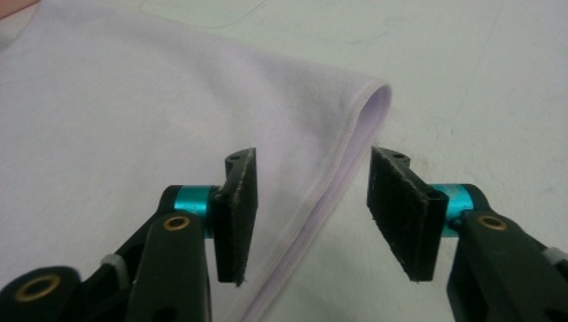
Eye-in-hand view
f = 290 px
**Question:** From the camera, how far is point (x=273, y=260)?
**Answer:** 0.136 m

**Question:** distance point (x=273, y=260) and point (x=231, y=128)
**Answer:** 0.093 m

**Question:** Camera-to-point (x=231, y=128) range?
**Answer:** 0.192 m

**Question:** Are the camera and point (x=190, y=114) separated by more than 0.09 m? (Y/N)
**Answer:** Y

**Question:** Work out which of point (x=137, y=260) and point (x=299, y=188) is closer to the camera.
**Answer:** point (x=137, y=260)

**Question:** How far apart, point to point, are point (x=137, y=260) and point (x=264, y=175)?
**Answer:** 0.102 m

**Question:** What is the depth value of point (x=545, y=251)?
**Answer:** 0.061 m

